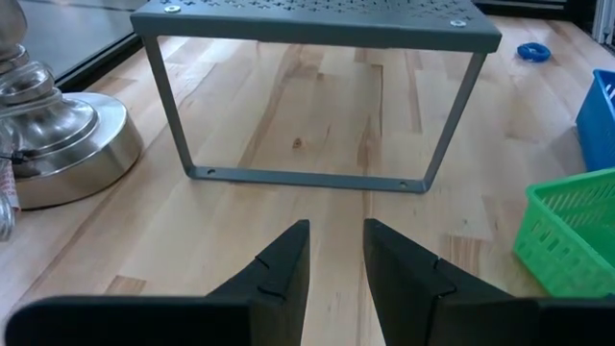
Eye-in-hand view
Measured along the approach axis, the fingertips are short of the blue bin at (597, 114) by 0.205 metres.
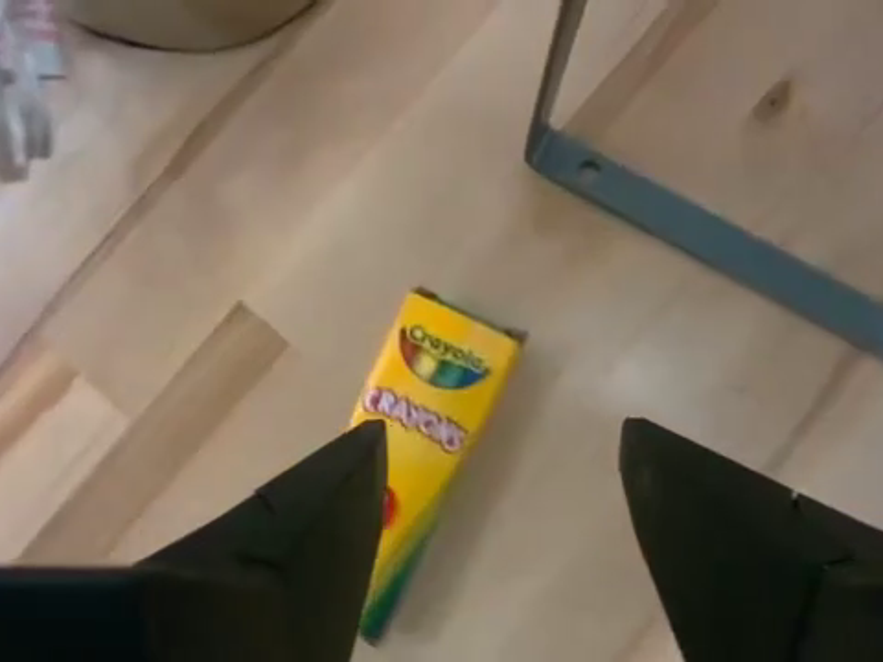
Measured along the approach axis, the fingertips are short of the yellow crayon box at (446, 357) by 0.067 metres.
